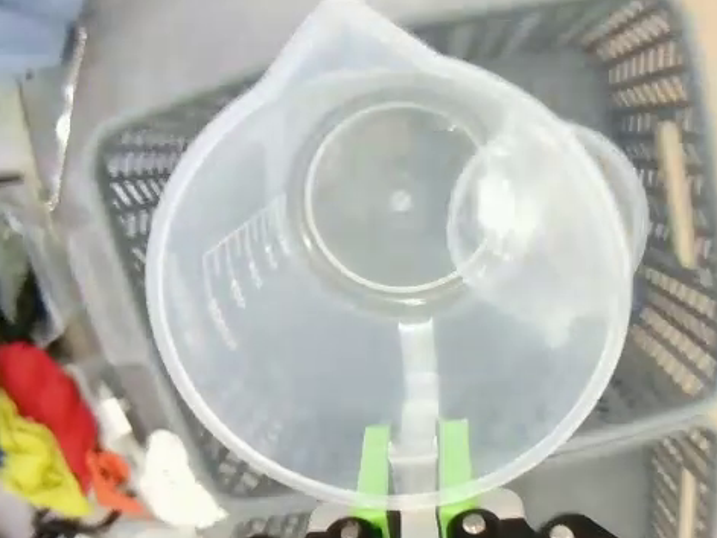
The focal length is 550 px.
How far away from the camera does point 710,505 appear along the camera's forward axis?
0.898ft

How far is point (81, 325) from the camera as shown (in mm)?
1406

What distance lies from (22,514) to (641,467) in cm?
205.5

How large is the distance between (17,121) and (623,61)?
1.635 metres

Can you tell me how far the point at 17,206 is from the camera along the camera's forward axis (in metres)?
1.340

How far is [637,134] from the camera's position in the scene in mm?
307

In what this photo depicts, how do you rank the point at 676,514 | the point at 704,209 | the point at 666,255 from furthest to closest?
the point at 676,514 > the point at 666,255 > the point at 704,209

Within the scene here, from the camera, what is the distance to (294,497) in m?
0.285

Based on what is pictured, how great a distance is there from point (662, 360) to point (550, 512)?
18.7 centimetres

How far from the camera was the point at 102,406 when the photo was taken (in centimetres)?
138.1

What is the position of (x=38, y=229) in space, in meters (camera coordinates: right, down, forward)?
(-0.880, -0.123, 1.349)

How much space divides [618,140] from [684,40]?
121 millimetres

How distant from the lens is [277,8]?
1.247 meters

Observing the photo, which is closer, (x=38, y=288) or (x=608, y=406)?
(x=608, y=406)

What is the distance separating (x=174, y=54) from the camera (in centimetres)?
130.3

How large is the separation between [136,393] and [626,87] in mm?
1491

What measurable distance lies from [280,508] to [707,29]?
1.396 feet

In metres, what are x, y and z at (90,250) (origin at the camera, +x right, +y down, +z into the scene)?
(-0.738, -0.060, 1.405)

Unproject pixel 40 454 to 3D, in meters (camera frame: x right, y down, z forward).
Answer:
(-0.846, 0.474, 1.234)

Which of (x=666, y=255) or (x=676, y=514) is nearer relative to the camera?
(x=666, y=255)

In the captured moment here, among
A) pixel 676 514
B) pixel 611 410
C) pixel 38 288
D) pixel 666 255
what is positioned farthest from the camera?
pixel 38 288

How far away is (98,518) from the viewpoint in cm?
147.0

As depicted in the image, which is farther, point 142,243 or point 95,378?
point 95,378
